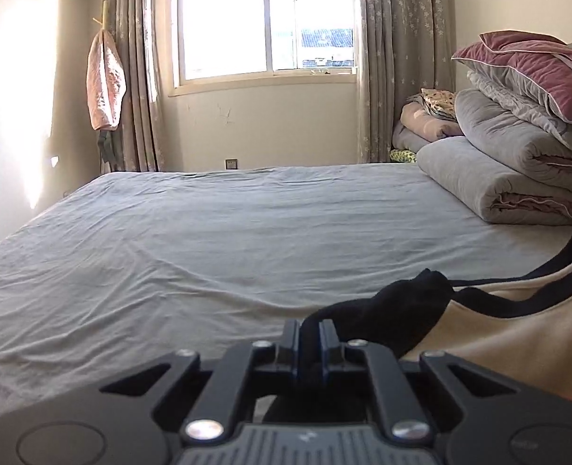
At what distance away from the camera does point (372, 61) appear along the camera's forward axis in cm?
212.7

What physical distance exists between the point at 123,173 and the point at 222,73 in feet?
4.223

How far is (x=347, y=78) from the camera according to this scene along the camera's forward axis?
2.322 metres

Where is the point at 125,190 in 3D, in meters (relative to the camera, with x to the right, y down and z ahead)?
(-0.620, -0.165, 1.262)

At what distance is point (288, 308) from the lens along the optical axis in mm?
479

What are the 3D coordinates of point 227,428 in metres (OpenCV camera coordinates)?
(-0.012, 0.037, 0.060)

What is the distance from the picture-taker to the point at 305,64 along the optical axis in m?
2.377

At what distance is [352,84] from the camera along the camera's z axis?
2336mm

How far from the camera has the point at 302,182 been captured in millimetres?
1229

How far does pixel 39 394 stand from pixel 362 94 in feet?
7.684

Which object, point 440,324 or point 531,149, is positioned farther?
point 531,149

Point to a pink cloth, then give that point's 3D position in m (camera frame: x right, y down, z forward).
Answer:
(105, 86), at (-1.189, -0.960, 1.959)

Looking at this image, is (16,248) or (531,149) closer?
(531,149)

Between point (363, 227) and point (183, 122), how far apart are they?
6.692 ft

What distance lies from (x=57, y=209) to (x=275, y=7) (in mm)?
2076

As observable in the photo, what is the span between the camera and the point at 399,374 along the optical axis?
8.0cm

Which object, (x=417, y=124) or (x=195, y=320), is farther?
(x=417, y=124)

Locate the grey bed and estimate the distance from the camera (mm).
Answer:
(216, 232), 794 mm

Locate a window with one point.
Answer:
(264, 5)

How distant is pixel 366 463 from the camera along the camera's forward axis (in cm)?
5.0

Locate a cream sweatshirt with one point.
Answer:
(570, 336)
